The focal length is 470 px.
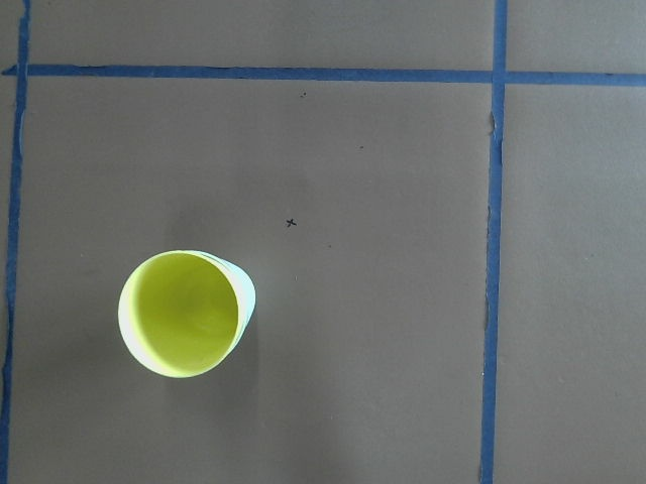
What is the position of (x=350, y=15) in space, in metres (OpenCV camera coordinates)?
(0.022, -0.185, 0.383)

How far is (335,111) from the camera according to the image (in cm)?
38.3

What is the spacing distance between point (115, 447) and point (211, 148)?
261 mm

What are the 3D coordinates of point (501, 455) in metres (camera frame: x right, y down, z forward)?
(0.142, 0.172, 0.373)

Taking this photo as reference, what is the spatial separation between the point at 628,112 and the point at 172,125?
1.215 ft

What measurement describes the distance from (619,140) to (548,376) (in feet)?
0.647

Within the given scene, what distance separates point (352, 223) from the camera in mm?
381

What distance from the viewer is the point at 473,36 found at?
378 millimetres

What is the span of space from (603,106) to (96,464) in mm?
508

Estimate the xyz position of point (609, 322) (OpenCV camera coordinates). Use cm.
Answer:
(22.7, 6.5, 37.1)

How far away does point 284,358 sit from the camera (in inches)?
15.03

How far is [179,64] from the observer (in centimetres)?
38.9

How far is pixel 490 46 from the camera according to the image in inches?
14.87

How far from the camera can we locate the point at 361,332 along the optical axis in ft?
1.244

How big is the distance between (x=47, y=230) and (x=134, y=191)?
81mm

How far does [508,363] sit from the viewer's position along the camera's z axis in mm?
374

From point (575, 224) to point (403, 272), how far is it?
0.143 meters

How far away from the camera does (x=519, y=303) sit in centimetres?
37.4
